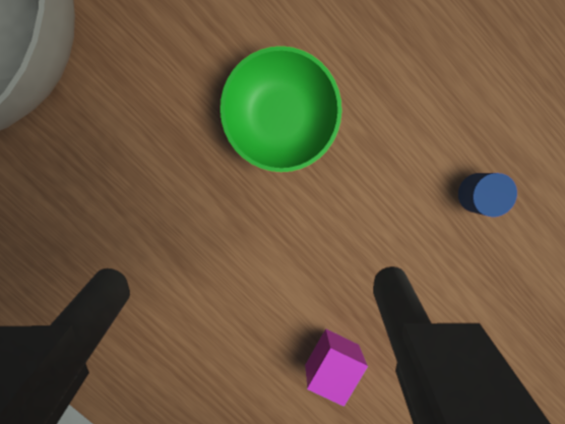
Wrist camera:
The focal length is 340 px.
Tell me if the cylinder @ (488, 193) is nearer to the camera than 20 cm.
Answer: nope
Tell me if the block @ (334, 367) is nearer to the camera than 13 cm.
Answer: nope
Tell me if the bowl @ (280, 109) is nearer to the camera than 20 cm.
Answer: nope
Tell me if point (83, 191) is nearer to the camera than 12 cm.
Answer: nope
